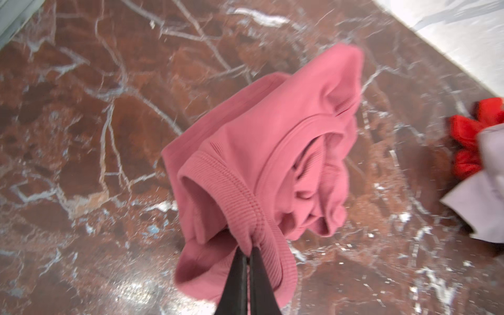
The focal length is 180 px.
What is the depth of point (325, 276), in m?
0.232
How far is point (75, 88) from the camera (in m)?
0.187
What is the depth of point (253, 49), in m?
0.257
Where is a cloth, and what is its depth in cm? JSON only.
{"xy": [273, 152], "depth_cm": 15.0}
